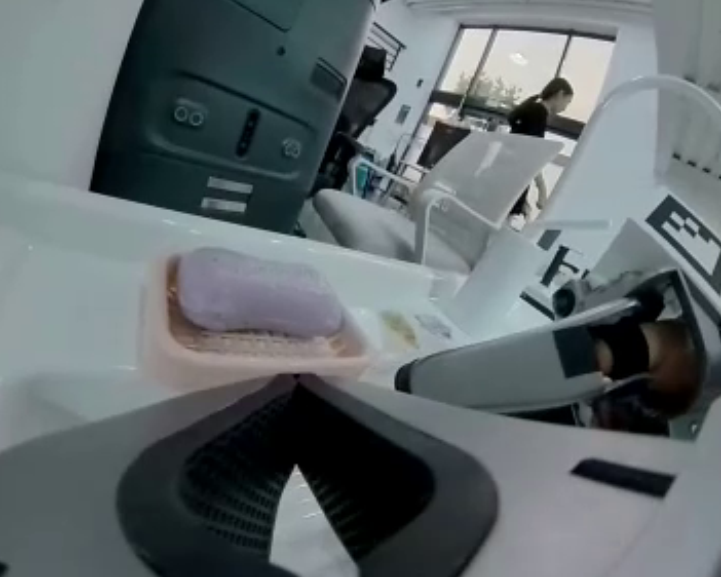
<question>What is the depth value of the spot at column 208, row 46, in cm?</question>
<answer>32.4 centimeters</answer>
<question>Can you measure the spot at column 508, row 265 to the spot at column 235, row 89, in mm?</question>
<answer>460 millimeters</answer>
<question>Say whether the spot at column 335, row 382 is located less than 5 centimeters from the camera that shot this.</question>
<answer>no</answer>
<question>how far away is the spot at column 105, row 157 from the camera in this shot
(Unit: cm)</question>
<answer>32.1 centimeters</answer>
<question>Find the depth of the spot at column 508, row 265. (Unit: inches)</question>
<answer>12.3 inches</answer>
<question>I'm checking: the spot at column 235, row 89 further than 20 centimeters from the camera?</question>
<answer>yes</answer>
